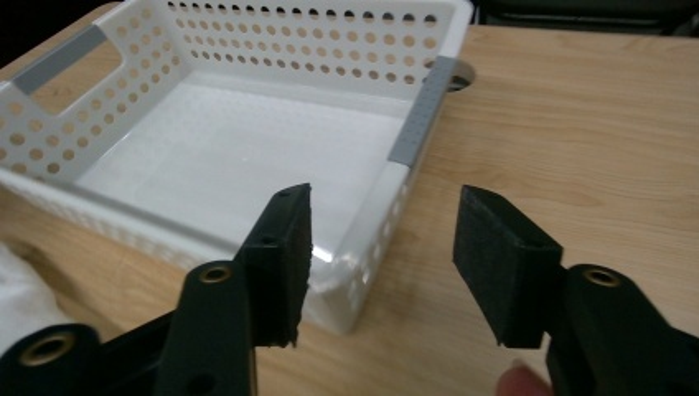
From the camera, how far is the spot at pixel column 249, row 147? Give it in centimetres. Roughly 29.3 cm.
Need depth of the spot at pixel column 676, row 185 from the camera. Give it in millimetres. Roughly 213 mm.
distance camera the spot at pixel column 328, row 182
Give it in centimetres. Roughly 25.8 cm.
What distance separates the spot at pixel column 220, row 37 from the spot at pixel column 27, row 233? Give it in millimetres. Roughly 226 mm.
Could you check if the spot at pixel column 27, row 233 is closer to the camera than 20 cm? Nope.
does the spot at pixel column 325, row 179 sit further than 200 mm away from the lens Yep.
